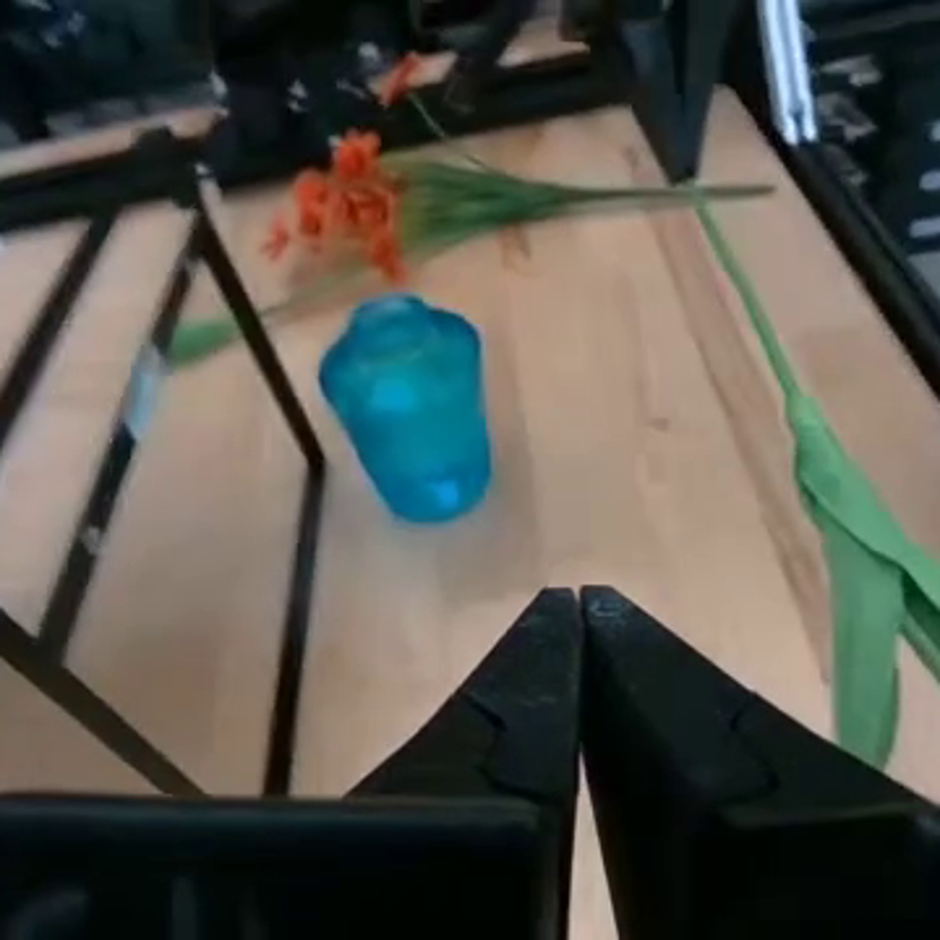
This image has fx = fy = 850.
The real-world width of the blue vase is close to 6.2 cm.
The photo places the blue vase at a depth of 34.5 cm.
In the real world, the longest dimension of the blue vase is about 10.4 cm.
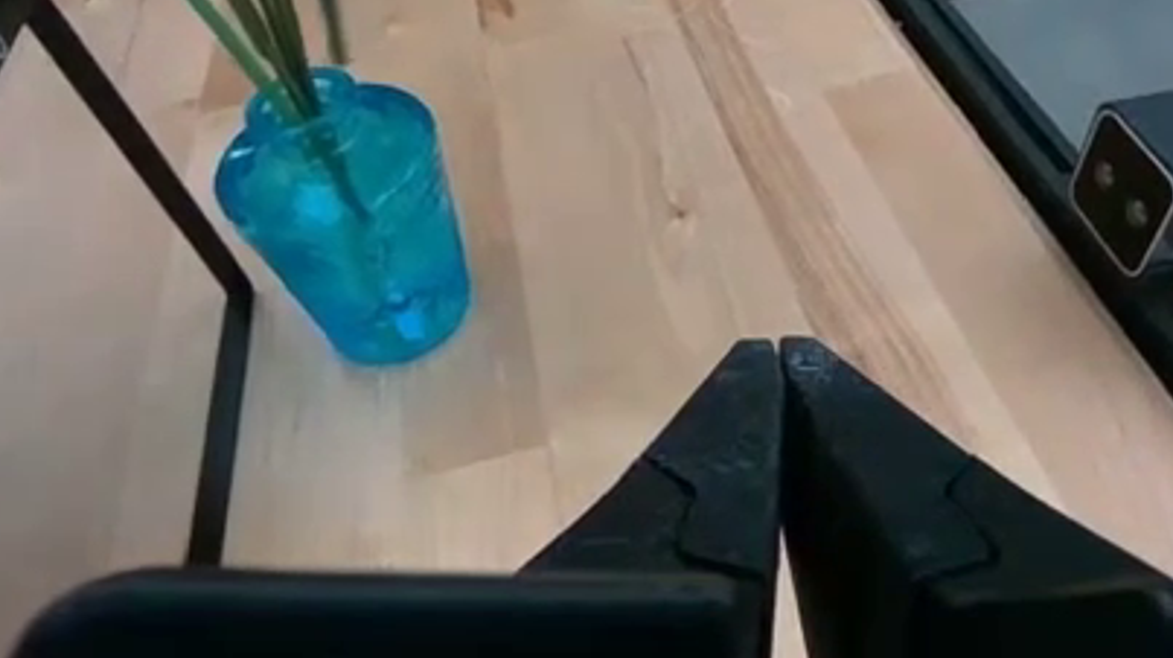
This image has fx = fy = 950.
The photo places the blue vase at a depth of 28.5 cm.
